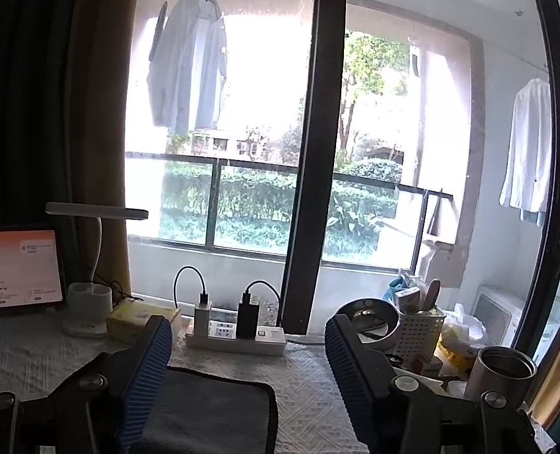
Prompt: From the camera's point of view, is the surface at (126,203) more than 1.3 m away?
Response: No.

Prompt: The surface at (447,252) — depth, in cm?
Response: 208.3

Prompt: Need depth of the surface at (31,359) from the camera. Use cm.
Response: 36.7

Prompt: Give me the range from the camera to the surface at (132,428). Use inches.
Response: 2.6

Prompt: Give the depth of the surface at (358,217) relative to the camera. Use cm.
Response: 221.3

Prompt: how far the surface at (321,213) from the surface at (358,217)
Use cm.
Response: 157.4

